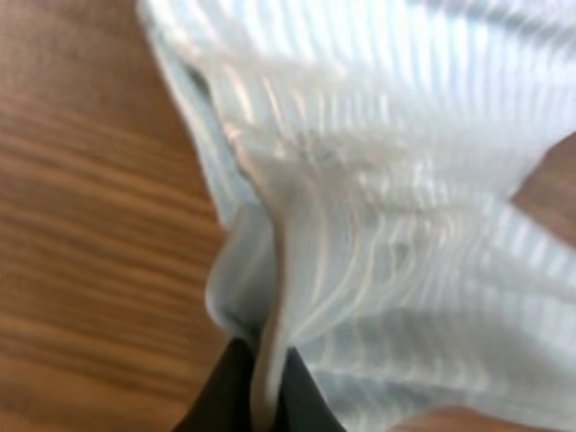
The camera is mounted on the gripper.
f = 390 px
The picture puts point (342, 77) at a depth of 17.3 cm.
The distance from the camera to point (574, 316) is 26.7 cm.
The estimated distance from point (172, 135) to point (574, 316) is 28.0 cm.
From the viewpoint of this photo, point (37, 35) is 13.5 cm away.
Looking through the camera, point (439, 82) is about 18.9 cm away.
The camera is separated from point (172, 135) by 15.8 cm.
